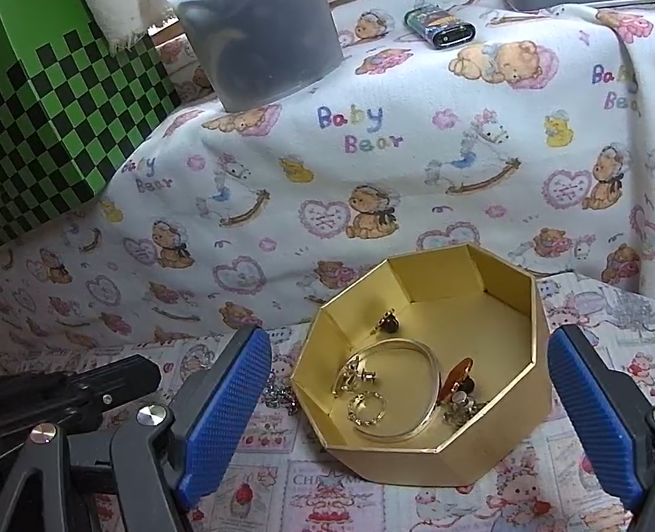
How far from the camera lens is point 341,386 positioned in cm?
23.4

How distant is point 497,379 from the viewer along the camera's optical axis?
19.2 cm

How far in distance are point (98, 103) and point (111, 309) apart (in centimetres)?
17.3

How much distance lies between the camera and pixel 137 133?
262 millimetres

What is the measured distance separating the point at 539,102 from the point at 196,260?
222 mm

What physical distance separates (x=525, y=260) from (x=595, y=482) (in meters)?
0.140

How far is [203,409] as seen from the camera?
0.086 m

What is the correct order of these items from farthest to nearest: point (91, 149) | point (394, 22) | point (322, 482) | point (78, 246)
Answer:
point (78, 246) → point (394, 22) → point (91, 149) → point (322, 482)

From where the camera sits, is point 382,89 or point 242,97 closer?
point 382,89

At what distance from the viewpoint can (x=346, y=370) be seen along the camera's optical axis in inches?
9.35

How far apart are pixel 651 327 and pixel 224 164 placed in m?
0.260

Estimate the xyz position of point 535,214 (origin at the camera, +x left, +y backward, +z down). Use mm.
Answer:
(-112, -209, -27)

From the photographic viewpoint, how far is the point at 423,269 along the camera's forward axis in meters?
0.241

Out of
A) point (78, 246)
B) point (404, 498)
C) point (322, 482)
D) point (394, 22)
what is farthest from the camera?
point (78, 246)

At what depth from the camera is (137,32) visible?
21.6 centimetres

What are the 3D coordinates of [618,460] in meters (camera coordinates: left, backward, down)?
(-0.051, -0.059, 0.039)

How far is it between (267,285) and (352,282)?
2.20 inches

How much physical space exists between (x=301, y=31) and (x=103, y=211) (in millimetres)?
171

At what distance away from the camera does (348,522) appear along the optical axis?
6.94 inches

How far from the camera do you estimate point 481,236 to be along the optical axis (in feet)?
0.749

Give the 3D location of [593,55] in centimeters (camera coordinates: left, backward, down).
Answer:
(-11.8, -14.6, -9.5)

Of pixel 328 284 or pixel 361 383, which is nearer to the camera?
pixel 361 383

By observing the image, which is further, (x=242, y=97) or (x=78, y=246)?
(x=78, y=246)
